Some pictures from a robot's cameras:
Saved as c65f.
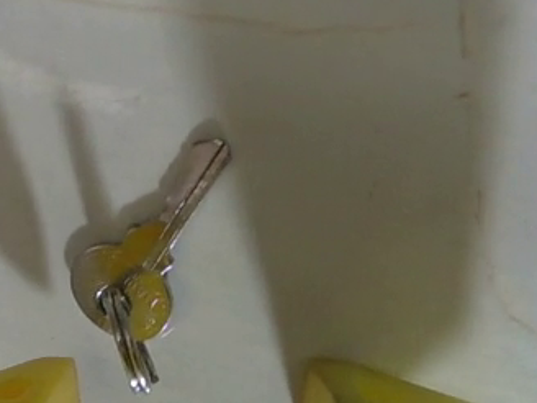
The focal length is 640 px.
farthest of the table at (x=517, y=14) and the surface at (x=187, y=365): the surface at (x=187, y=365)
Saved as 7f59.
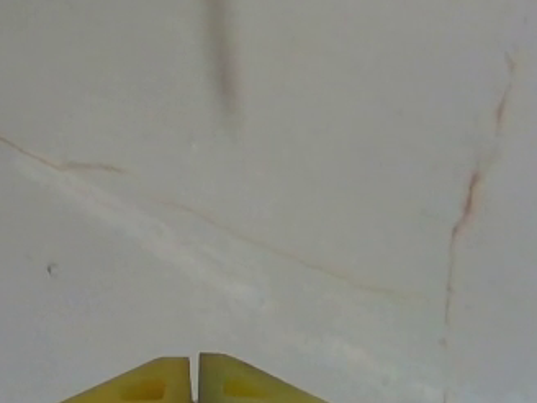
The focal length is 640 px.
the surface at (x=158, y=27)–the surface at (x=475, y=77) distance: 6.9cm
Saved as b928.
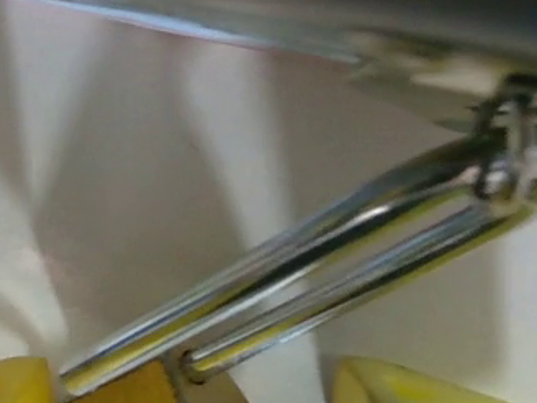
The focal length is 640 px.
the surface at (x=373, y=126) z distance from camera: 9.2cm
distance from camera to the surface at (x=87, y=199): 9.9cm
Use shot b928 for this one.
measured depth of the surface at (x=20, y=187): 10.1cm
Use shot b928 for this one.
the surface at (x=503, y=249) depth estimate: 9.1cm
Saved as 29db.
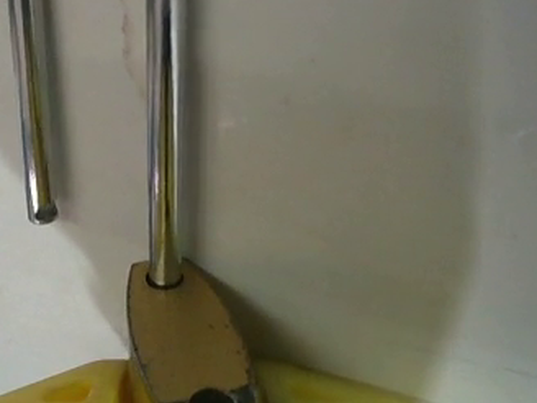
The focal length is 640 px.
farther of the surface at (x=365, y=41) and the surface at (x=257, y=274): the surface at (x=257, y=274)
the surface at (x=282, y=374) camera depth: 8.7cm
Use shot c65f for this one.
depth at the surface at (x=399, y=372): 9.2cm
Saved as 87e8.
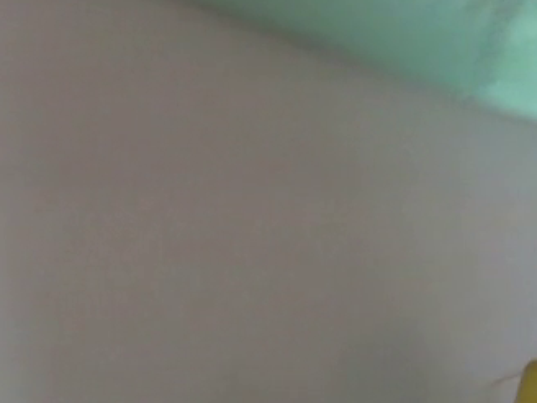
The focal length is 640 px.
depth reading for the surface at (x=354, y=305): 20.7cm
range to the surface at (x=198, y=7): 24.1cm
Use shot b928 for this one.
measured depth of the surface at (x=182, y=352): 8.9cm
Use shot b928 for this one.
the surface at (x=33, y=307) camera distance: 10.3cm
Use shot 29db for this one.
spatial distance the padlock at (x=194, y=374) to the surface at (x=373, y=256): 2.4cm
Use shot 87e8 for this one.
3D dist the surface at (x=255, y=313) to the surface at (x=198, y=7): 11.6cm
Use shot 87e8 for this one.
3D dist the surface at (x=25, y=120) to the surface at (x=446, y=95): 15.5cm
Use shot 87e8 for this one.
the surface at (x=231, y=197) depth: 22.1cm
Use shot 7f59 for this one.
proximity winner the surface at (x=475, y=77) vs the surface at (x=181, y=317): the surface at (x=475, y=77)
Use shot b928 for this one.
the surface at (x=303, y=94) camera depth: 9.3cm
